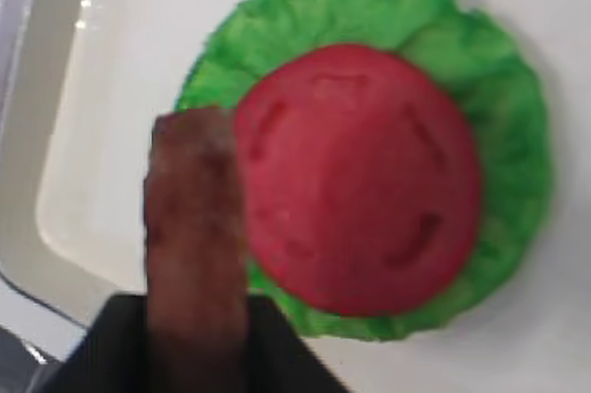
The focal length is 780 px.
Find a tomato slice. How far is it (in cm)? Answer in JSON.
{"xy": [358, 155], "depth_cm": 23.9}
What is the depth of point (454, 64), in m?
0.231
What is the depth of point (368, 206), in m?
0.239
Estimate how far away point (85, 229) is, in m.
0.327
